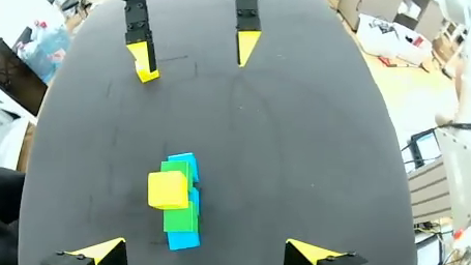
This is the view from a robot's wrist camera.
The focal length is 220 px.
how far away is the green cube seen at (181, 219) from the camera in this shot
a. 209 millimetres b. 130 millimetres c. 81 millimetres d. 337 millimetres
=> a
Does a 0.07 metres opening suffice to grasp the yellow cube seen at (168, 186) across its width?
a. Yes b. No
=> a
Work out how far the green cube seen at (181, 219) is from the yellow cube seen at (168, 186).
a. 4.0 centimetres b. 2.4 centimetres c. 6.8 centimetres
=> a
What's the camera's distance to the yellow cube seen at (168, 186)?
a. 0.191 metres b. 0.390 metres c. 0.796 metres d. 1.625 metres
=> a
